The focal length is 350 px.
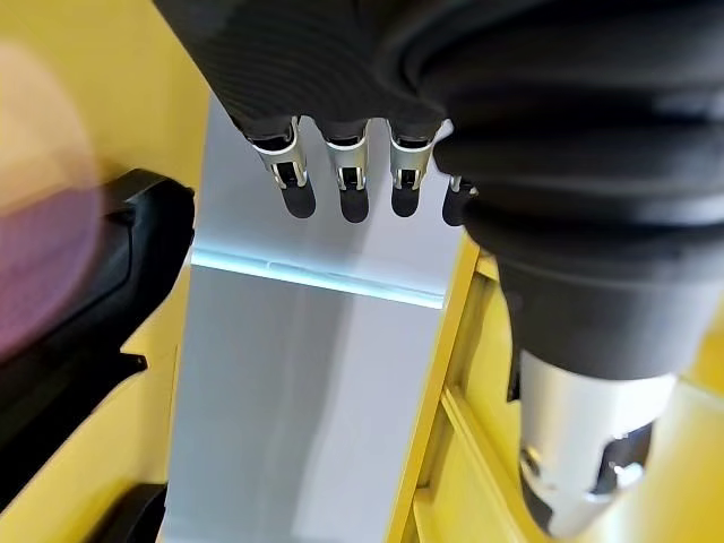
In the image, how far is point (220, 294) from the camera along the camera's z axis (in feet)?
2.033

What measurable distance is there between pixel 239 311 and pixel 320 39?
0.619 metres

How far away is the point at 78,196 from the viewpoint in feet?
0.639

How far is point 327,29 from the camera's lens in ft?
0.207

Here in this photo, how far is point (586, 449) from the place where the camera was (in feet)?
0.211

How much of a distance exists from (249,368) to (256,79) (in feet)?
2.136

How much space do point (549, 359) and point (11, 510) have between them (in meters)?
0.269

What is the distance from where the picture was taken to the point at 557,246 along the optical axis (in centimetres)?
5.3

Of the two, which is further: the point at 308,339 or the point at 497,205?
the point at 308,339

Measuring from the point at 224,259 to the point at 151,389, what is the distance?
309mm

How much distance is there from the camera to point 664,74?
0.040 meters

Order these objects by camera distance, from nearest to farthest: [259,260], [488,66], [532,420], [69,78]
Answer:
1. [488,66]
2. [532,420]
3. [69,78]
4. [259,260]

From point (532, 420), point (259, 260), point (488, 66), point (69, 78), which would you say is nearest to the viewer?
point (488, 66)

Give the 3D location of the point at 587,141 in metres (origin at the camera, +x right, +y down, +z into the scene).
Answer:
(0.028, -0.020, 0.047)

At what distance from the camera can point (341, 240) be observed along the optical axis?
24.72 inches

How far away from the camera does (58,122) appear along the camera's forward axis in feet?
0.583

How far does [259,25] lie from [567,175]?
0.199ft

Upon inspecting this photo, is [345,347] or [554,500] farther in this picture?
[345,347]

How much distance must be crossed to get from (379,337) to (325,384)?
0.469ft

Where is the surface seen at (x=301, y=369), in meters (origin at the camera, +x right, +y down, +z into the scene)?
(-0.132, 0.149, 0.684)

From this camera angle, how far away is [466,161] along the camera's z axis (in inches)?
2.40

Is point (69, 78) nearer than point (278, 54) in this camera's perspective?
No

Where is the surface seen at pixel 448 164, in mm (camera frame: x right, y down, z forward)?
(14, -24, 65)
